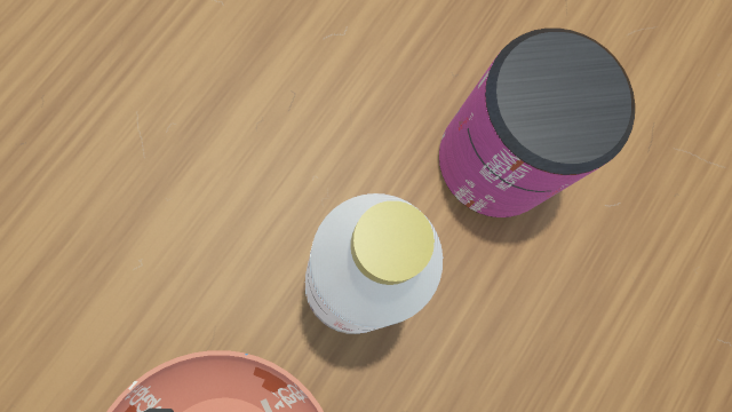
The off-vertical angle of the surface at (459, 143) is 0°.
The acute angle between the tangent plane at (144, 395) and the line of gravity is 26°.
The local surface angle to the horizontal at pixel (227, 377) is 51°.
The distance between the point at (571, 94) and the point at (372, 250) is 14 cm.
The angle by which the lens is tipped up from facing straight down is 14°.
